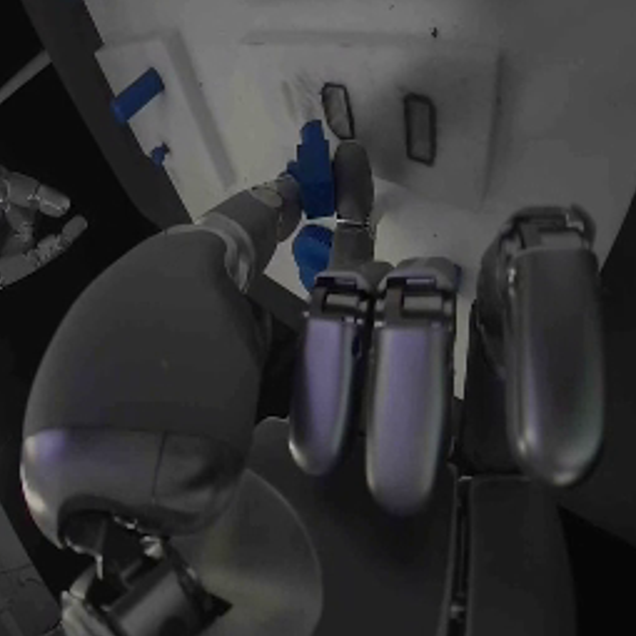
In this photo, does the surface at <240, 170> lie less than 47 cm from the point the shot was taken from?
Yes.
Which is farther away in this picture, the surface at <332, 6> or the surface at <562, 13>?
surface at <332, 6>
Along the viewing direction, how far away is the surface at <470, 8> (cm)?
7.7
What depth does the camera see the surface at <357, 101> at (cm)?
11.8
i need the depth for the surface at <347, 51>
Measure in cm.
10.4
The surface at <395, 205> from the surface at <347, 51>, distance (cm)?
6.8
